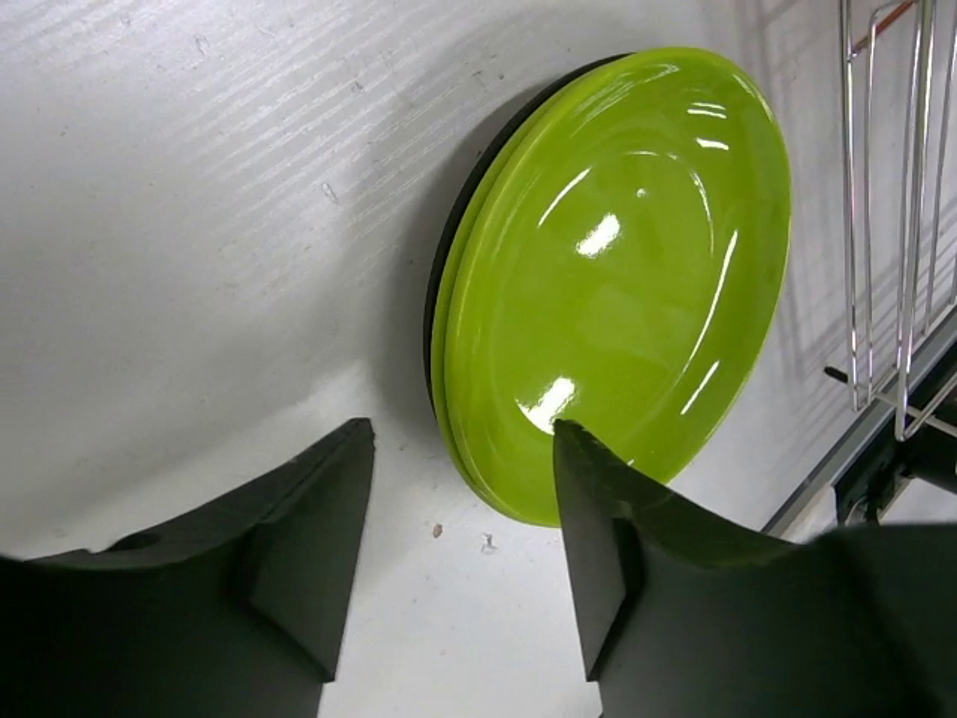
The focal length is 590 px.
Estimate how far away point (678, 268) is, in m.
0.210
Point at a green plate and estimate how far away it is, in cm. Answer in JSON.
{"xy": [628, 269], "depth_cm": 19.8}
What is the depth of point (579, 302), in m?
0.192
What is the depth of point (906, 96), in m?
0.278
